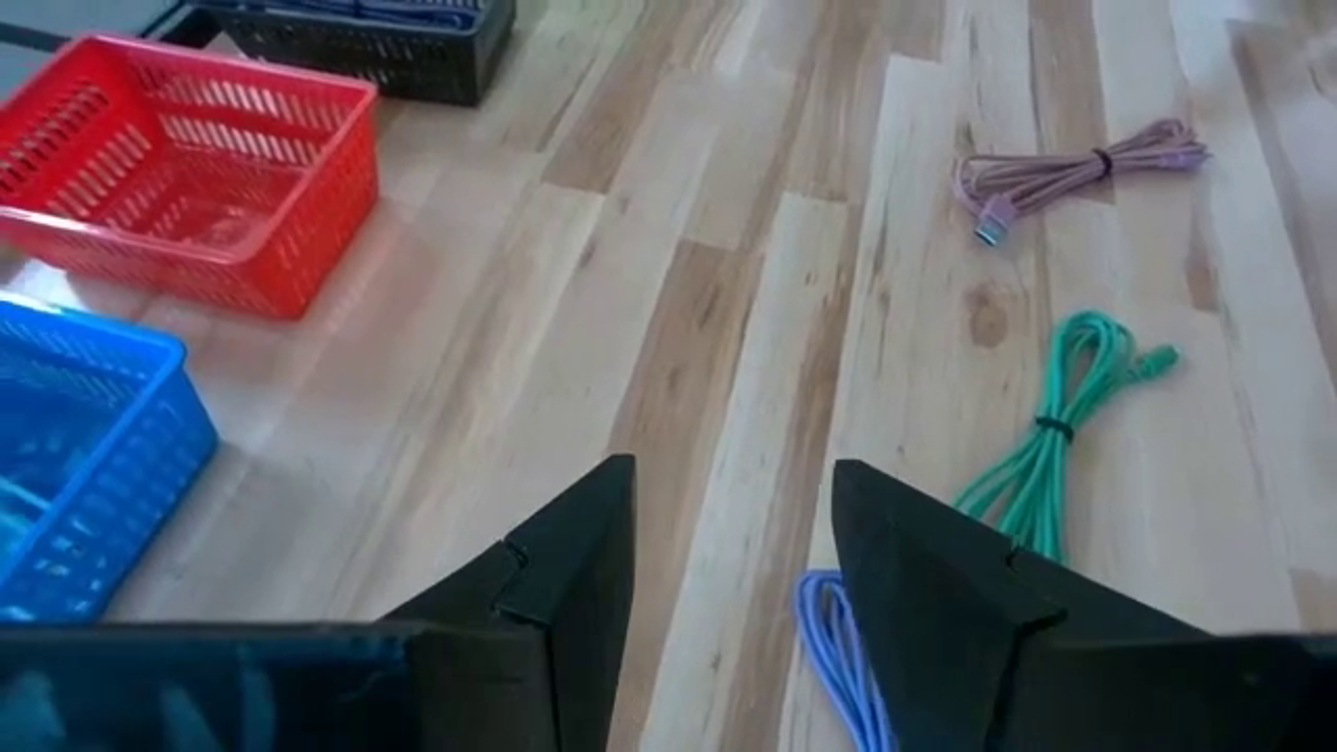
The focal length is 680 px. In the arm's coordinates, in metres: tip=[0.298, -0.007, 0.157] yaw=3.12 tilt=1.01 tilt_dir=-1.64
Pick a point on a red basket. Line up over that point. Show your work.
Red basket: pixel (189, 157)
Going straight down, the gripper lands at: (673, 709)
Offset right in the picture: about -0.257 m
Offset up in the picture: about 0.259 m
Picture right, in the arm's axes = (cos(yaw), sin(yaw)) = (cos(3.12), sin(3.12)) = (-1.000, 0.022)
Picture up, in the arm's axes = (-sin(yaw), cos(yaw)) = (-0.022, -1.000)
Move = offset right * picture right + offset up * picture up = -0.257 * (-1.000, 0.022) + 0.259 * (-0.022, -1.000) = (0.251, -0.265) m
Target = tip + move = (0.298, -0.007) + (0.251, -0.265) = (0.549, -0.272) m
Distance to move = sqrt(0.251^2 + (-0.265)^2) = 0.365 m
Lined up to begin with (within 0.02 m)? 0.365 >= 0.02, so no
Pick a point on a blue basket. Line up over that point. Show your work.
Blue basket: pixel (109, 437)
Going straight down, the gripper lands at: (673, 709)
Offset right in the picture: about -0.184 m
Offset up in the picture: about 0.066 m
Picture right, in the arm's axes = (cos(yaw), sin(yaw)) = (cos(3.12), sin(3.12)) = (-1.000, 0.022)
Picture up, in the arm's axes = (-sin(yaw), cos(yaw)) = (-0.022, -1.000)
Move = offset right * picture right + offset up * picture up = -0.184 * (-1.000, 0.022) + 0.066 * (-0.022, -1.000) = (0.183, -0.070) m
Target = tip + move = (0.298, -0.007) + (0.183, -0.070) = (0.481, -0.077) m
Distance to move = sqrt(0.183^2 + (-0.070)^2) = 0.196 m
Lined up to begin with (within 0.02 m)? 0.196 >= 0.02, so no
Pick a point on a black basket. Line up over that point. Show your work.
Black basket: pixel (429, 61)
Going straight down, the gripper lands at: (673, 709)
Offset right in the picture: about -0.135 m
Offset up in the picture: about 0.306 m
Picture right, in the arm's axes = (cos(yaw), sin(yaw)) = (cos(3.12), sin(3.12)) = (-1.000, 0.022)
Picture up, in the arm's axes = (-sin(yaw), cos(yaw)) = (-0.022, -1.000)
Move = offset right * picture right + offset up * picture up = -0.135 * (-1.000, 0.022) + 0.306 * (-0.022, -1.000) = (0.128, -0.309) m
Target = tip + move = (0.298, -0.007) + (0.128, -0.309) = (0.426, -0.316) m
Distance to move = sqrt(0.128^2 + (-0.309)^2) = 0.334 m
Lined up to begin with (within 0.02 m)? 0.334 >= 0.02, so no
